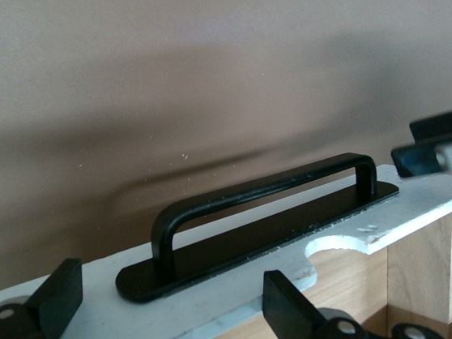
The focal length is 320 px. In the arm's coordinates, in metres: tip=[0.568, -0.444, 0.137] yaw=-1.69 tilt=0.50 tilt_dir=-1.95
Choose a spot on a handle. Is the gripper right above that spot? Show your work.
Handle: pixel (175, 215)
Where the gripper would land: (175, 266)
Error right in the image ≈ 0.004 m
Error up in the image ≈ 0.025 m
Image right, in the arm's axes = (cos(yaw), sin(yaw)) = (cos(-1.69), sin(-1.69)) = (-0.119, -0.993)
Image up, in the arm's axes = (-sin(yaw), cos(yaw)) = (0.993, -0.119)
Move = error right · image right + error up · image up = 0.004 · (-0.119, -0.993) + 0.025 · (0.993, -0.119) = (0.024, -0.007) m
New position = tip + move = (0.568, -0.444) + (0.024, -0.007) = (0.592, -0.451) m
Distance to move = √(0.024² + (-0.007)²) = 0.025 m
Lined up (within 0.02 m)? 0.025 ≥ 0.02, so no
